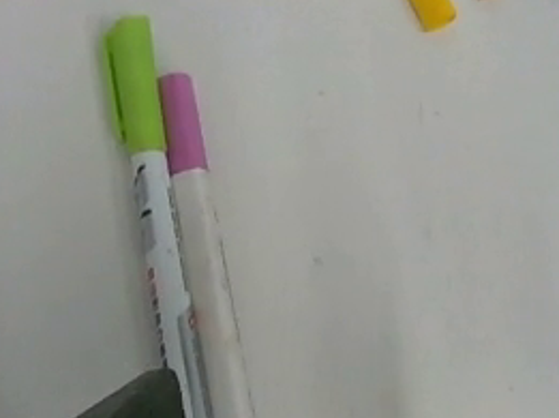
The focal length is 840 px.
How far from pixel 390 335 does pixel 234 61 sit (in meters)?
0.102

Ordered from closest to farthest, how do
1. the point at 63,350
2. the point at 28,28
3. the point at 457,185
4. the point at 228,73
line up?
the point at 63,350 → the point at 28,28 → the point at 228,73 → the point at 457,185

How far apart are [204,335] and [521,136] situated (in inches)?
5.84

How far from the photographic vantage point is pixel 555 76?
12.92 inches

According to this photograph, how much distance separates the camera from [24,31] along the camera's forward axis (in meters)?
0.253

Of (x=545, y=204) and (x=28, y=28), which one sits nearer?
(x=28, y=28)

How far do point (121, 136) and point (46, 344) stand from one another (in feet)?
0.210

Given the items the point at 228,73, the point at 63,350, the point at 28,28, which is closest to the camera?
the point at 63,350

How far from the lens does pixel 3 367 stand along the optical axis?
226 mm

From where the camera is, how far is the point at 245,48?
27.8 cm

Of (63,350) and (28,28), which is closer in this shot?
(63,350)

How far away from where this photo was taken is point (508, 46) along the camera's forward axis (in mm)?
323

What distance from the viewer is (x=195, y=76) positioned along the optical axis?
0.883 feet

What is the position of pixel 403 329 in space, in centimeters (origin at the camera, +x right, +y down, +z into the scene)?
(4.1, 4.0, 27.2)

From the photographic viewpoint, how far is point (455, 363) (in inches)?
10.86

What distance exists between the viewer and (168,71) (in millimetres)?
266

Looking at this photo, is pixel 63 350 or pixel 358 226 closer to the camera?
pixel 63 350

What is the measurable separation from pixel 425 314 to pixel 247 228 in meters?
0.067

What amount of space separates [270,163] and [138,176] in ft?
0.145

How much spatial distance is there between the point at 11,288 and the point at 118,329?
30 millimetres

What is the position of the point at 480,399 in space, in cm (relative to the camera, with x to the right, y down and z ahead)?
(6.9, 6.5, 27.6)

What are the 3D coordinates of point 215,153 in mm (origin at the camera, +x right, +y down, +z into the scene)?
(-19, -17, 264)

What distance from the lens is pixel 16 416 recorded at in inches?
8.79
